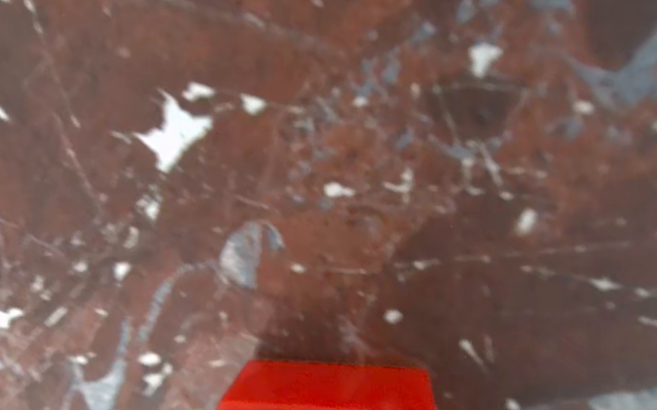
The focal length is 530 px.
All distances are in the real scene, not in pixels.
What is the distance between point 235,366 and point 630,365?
0.07m

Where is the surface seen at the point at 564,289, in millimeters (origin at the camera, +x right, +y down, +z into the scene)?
(38, 13, 87)

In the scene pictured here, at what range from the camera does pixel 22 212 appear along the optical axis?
0.321 feet

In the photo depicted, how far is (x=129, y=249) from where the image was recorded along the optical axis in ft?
0.31

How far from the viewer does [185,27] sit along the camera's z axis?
93 mm

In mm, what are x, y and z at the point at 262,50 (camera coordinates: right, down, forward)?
(-11, -23, 92)

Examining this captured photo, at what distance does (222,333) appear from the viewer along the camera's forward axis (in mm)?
94

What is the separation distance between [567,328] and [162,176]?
0.07m

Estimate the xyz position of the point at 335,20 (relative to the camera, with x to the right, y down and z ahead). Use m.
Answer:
(0.001, -0.027, 0.090)

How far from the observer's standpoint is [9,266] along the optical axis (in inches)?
3.88

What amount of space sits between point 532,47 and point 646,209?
29 millimetres

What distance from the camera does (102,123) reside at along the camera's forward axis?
0.10 m

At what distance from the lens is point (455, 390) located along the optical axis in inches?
3.52

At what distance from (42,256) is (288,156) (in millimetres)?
50

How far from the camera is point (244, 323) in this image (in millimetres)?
93

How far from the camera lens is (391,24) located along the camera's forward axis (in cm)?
8.9

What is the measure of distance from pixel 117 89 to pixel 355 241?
0.05 metres
